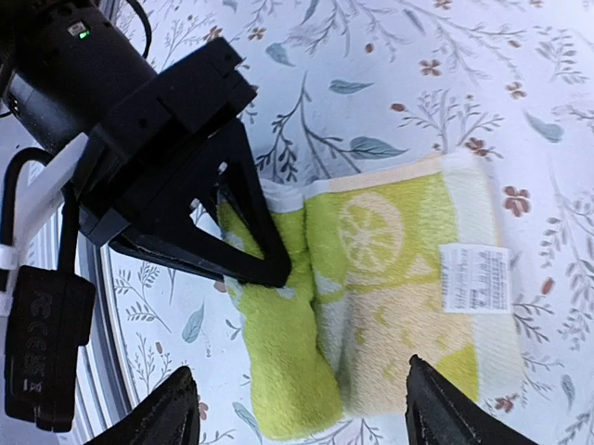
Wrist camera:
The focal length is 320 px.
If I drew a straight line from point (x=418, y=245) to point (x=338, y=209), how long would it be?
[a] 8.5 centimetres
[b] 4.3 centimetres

b

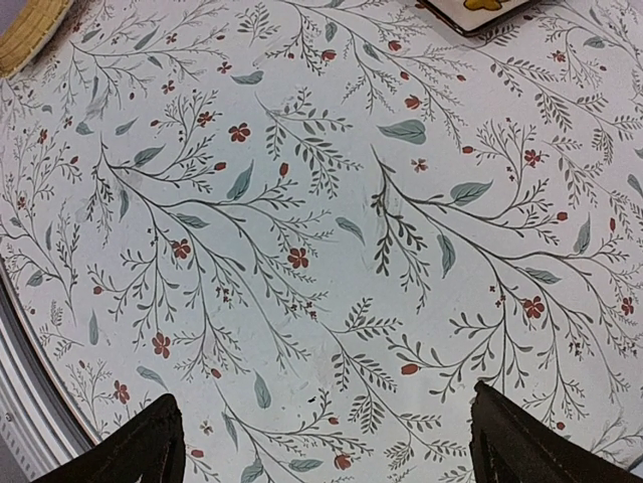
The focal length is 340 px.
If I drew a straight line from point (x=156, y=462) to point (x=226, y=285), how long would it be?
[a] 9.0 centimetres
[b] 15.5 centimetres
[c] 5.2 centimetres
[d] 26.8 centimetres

b

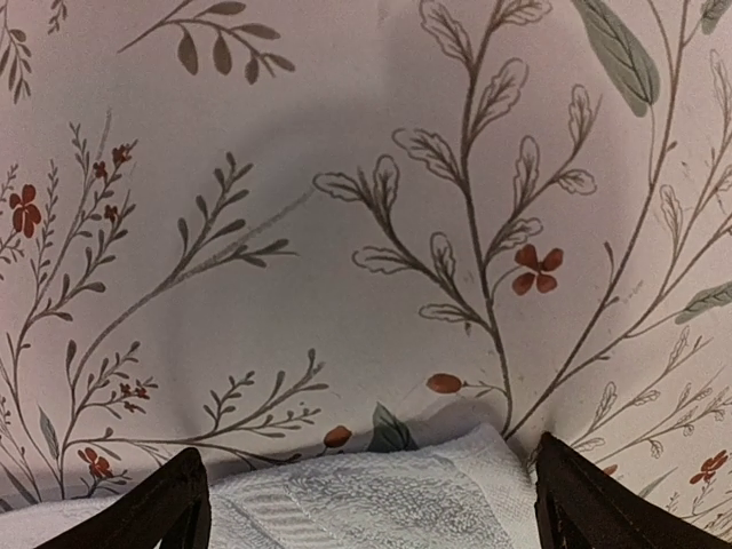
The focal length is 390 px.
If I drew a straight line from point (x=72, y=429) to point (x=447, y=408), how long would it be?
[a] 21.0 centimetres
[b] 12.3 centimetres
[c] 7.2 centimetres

b

